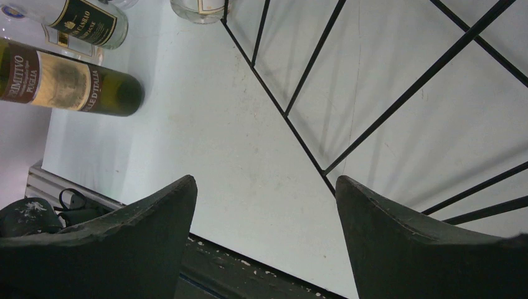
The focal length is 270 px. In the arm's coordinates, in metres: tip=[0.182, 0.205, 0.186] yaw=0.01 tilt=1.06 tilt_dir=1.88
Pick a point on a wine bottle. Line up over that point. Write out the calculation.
Wine bottle: at (47, 80)
Going straight down, the gripper lands at: (342, 178)
Offset right in the image ≈ -0.329 m
Offset up in the image ≈ 0.128 m
Image right, in the arm's axes = (cos(yaw), sin(yaw)) = (cos(0.01), sin(0.01)) = (1.000, 0.010)
Image up, in the arm's axes = (-sin(yaw), cos(yaw)) = (-0.010, 1.000)
Move = offset right × image right + offset up × image up = -0.329 × (1.000, 0.010) + 0.128 × (-0.010, 1.000) = (-0.330, 0.125) m
Goal = tip + move = (0.182, 0.205) + (-0.330, 0.125) = (-0.148, 0.330) m
Distance to move = √((-0.330)² + 0.125²) = 0.353 m
Lined up before the move (within 0.02 m)? 0.353 ≥ 0.02, so no
